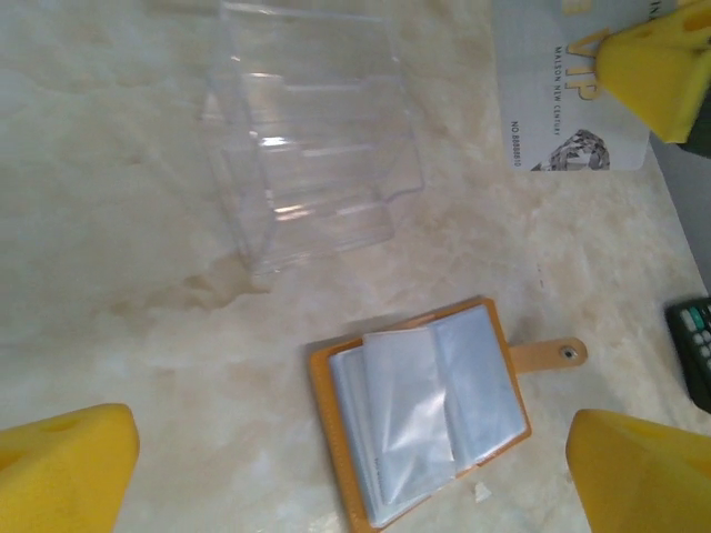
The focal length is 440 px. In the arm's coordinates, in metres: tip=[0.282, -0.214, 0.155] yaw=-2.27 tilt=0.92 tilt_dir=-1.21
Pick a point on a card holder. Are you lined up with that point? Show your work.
Card holder: at (417, 422)
Spot straight below the gripper: (190, 419)
Gap right in the image: about 0.129 m
Gap up in the image: about -0.001 m
Image right, in the arm's axes = (cos(yaw), sin(yaw)) = (cos(-2.27), sin(-2.27)) = (-0.644, -0.765)
Image up, in the arm's axes = (-sin(yaw), cos(yaw)) = (0.765, -0.644)
Move = gap right * image right + gap up * image up = 0.129 * (-0.644, -0.765) + (-0.001) * (0.765, -0.644) = (-0.084, -0.098) m
Goal = tip + move = (0.282, -0.214) + (-0.084, -0.098) = (0.198, -0.312) m
Length of the move = sqrt((-0.084)^2 + (-0.098)^2) = 0.129 m
Lined up (within 0.02 m)? 0.129 >= 0.02, so no
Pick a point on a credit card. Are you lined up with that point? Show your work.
Credit card: at (567, 100)
Spot straight below the gripper: (190, 419)
Gap right in the image: about 0.091 m
Gap up in the image: about 0.118 m
Image right, in the arm's axes = (cos(yaw), sin(yaw)) = (cos(-2.27), sin(-2.27)) = (-0.644, -0.765)
Image up, in the arm's axes = (-sin(yaw), cos(yaw)) = (0.765, -0.644)
Move = gap right * image right + gap up * image up = 0.091 * (-0.644, -0.765) + 0.118 * (0.765, -0.644) = (0.032, -0.146) m
Goal = tip + move = (0.282, -0.214) + (0.032, -0.146) = (0.314, -0.360) m
Length of the move = sqrt(0.032^2 + (-0.146)^2) = 0.149 m
Lined up (within 0.02 m)? 0.149 >= 0.02, so no
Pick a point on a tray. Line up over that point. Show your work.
Tray: at (311, 133)
Spot straight below the gripper: (190, 419)
Gap right in the image: about 0.055 m
Gap up in the image: about 0.176 m
Image right, in the arm's axes = (cos(yaw), sin(yaw)) = (cos(-2.27), sin(-2.27)) = (-0.644, -0.765)
Image up, in the arm's axes = (-sin(yaw), cos(yaw)) = (0.765, -0.644)
Move = gap right * image right + gap up * image up = 0.055 * (-0.644, -0.765) + 0.176 * (0.765, -0.644) = (0.099, -0.155) m
Goal = tip + move = (0.282, -0.214) + (0.099, -0.155) = (0.381, -0.369) m
Length of the move = sqrt(0.099^2 + (-0.155)^2) = 0.184 m
Lined up already (within 0.02 m)? 0.184 >= 0.02, so no
